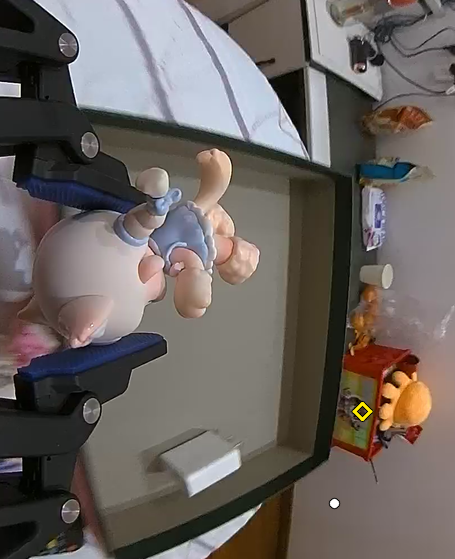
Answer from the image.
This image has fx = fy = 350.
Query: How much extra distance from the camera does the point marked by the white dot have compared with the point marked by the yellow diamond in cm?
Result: Approximately 38.3 cm.
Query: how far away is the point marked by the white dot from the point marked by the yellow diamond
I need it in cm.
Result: Approximately 75.8 cm.
